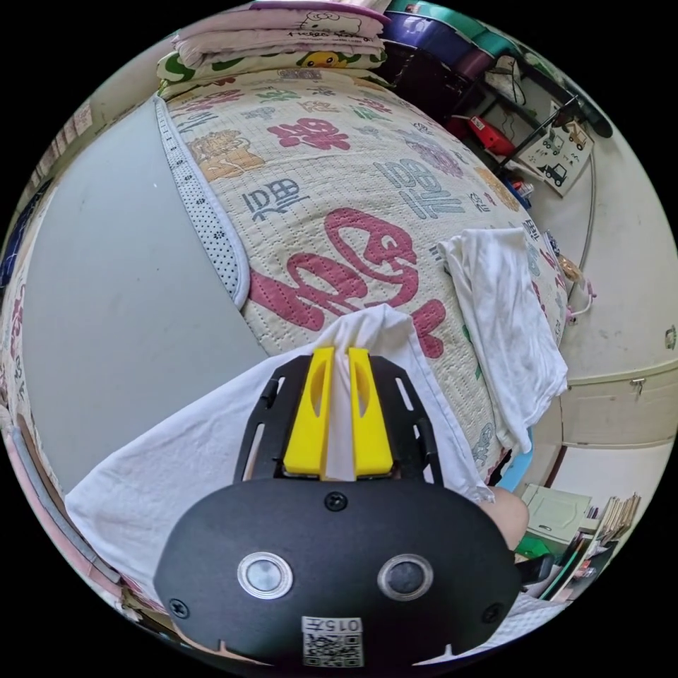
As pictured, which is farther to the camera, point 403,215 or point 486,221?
point 486,221

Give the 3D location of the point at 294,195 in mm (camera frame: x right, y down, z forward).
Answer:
(-54, -179, 193)

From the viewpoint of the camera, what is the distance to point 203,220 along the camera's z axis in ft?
0.496

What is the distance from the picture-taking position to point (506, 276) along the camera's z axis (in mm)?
214

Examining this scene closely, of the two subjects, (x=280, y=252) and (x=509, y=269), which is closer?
(x=280, y=252)

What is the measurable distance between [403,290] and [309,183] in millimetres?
182

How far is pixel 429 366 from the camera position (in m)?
0.212

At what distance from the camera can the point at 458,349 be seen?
0.228 metres

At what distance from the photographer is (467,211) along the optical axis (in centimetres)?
28.6

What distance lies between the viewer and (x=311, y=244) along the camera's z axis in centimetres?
19.1

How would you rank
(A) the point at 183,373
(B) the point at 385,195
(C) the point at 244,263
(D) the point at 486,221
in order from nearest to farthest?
(A) the point at 183,373
(C) the point at 244,263
(B) the point at 385,195
(D) the point at 486,221

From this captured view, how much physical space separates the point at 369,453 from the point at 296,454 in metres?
0.026

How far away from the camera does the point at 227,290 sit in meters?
0.150

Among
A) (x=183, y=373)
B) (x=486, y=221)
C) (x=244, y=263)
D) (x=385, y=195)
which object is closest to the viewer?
(x=183, y=373)

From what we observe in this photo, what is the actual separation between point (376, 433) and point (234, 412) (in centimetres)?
11.6

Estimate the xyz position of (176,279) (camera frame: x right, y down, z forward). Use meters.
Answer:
(-0.146, -0.059, 0.135)

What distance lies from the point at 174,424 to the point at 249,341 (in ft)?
0.315

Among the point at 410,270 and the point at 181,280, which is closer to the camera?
the point at 181,280

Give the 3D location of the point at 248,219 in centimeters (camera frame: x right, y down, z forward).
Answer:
(-10.0, -13.6, 17.5)

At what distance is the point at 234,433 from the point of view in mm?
134

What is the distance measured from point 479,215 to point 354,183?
290 mm

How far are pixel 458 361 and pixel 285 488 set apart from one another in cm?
24.5

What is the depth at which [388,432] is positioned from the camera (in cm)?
7.2
